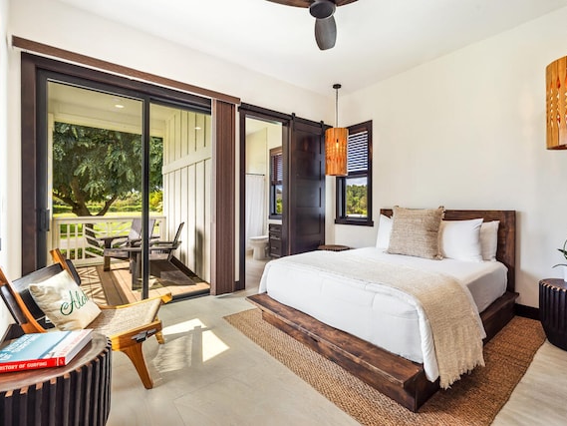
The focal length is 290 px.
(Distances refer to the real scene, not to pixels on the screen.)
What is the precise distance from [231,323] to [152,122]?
2.89 meters

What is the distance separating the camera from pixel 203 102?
3.59 meters

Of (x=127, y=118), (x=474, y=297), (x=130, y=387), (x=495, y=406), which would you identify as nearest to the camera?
(x=495, y=406)

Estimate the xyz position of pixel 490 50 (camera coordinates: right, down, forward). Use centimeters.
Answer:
(233, -183, 312)

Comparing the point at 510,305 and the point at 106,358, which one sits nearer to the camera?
the point at 106,358

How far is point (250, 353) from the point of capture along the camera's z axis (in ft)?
7.48

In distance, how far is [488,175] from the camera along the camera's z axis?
3.16 meters

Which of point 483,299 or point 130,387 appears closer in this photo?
point 130,387

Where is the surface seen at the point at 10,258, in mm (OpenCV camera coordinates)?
(-2259, 380, 2470)

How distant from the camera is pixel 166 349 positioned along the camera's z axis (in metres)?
2.37

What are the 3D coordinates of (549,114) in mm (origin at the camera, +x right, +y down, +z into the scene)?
(2207, -818, 2278)

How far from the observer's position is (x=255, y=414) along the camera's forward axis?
1624 millimetres

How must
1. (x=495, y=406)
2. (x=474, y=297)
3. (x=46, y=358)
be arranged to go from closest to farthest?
(x=46, y=358)
(x=495, y=406)
(x=474, y=297)

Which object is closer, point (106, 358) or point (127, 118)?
point (106, 358)

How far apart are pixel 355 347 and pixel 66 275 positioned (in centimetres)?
205

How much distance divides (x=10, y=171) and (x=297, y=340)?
2794 millimetres

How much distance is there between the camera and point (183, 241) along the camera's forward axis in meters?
4.69

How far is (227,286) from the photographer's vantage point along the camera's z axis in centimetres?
376

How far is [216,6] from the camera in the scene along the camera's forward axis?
108 inches

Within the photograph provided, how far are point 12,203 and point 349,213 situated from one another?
13.9 feet

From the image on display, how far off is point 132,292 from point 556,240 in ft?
15.6

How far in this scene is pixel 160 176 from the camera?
13.7 ft

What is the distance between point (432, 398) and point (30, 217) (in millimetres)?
3415
